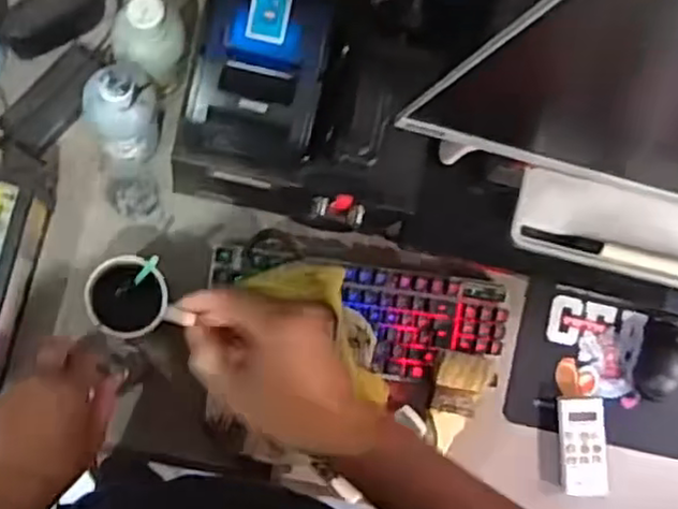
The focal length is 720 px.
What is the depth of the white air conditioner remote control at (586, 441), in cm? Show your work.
Edge pixels: (580, 398), (586, 497)
True size parallel to the image plane ≈ 11.8 cm
Apparent size = √((586 − 580)² + (497 − 398)²) = 99 px
Distance = focal length × true size ÷ apparent size = 720 × 11.8 ÷ 99 = 85.8 cm
